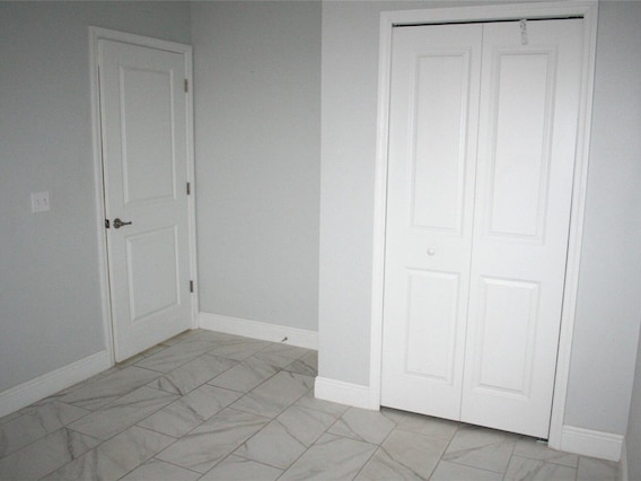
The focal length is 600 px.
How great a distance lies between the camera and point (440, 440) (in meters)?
2.93

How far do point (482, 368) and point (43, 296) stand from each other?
2379 millimetres

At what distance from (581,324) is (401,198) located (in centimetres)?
104

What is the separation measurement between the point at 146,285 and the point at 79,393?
2.79 ft

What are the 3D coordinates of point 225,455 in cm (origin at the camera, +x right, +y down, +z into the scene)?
(-45, 101, 280)

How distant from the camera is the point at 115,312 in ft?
12.4

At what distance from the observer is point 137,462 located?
2.74 metres

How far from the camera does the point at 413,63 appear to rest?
287cm

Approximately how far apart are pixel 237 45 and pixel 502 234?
228 centimetres

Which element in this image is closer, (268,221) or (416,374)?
(416,374)

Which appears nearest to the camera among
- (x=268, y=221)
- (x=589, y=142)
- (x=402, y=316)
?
(x=589, y=142)

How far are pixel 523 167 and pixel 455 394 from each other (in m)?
1.20

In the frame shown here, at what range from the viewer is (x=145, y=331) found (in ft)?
13.2

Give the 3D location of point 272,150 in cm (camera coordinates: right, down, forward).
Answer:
(-32, -61, 405)

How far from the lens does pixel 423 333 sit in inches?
121

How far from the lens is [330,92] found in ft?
10.1

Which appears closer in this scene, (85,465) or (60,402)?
(85,465)

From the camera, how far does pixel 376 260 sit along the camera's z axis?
10.2 feet

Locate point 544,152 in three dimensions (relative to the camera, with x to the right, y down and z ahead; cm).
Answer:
(103, -40, 271)

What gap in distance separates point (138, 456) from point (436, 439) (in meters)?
1.43

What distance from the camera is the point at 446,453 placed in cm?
282

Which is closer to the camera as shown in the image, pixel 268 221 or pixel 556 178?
pixel 556 178

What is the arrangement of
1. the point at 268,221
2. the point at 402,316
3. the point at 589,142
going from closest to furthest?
the point at 589,142 → the point at 402,316 → the point at 268,221
